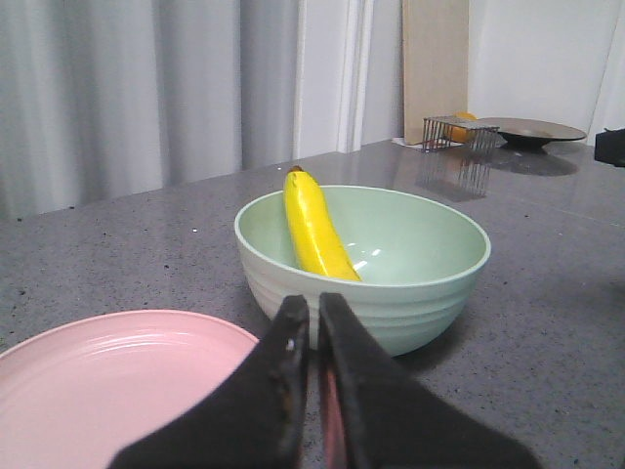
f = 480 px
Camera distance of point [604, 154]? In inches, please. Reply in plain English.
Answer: From where the picture was taken, point [604, 154] is about 15.0in away.
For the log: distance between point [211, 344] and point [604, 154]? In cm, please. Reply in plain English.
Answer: A string stretched from point [211, 344] to point [604, 154] would measure 33.5cm.
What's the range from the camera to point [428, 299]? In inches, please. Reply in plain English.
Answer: The distance from the camera to point [428, 299] is 11.9in.
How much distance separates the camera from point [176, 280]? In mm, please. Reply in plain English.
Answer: The camera sees point [176, 280] at a depth of 471mm.
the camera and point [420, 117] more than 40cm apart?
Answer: Yes
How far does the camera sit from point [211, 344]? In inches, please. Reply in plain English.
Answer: From the lens, point [211, 344] is about 13.9in away.
